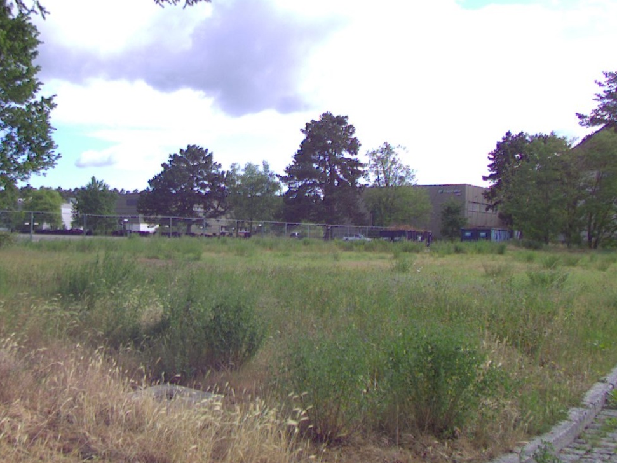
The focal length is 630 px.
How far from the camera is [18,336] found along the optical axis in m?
6.44

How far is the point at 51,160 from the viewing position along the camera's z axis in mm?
25870

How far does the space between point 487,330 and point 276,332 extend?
2.52 m

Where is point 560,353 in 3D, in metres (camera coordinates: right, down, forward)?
(2.77, 1.34, 7.84)

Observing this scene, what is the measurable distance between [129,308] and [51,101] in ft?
61.4

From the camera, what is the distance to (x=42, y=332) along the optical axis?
6.19m

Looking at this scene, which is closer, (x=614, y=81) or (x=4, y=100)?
(x=4, y=100)

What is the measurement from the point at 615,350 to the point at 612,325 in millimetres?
492

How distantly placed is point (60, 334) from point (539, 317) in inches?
245

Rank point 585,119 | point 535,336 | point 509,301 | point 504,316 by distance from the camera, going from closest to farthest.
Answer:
point 535,336 < point 504,316 < point 509,301 < point 585,119

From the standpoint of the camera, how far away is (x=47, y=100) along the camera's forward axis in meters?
22.7

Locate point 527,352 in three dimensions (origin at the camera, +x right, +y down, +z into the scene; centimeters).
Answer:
(249, 136, 804)

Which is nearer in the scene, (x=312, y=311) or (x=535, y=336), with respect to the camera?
(x=535, y=336)

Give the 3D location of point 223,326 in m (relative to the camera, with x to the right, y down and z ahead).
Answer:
(-0.88, 0.94, 6.43)

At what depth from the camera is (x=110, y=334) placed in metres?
6.63

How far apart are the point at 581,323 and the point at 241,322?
5178 millimetres

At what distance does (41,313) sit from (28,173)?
18655mm

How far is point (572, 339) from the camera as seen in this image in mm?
8280

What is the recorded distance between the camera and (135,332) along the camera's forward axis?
6517mm

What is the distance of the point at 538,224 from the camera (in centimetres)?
5972

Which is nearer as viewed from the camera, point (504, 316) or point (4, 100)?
point (504, 316)

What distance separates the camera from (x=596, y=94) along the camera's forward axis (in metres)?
77.8

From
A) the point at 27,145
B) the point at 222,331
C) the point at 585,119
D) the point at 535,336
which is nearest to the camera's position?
the point at 222,331
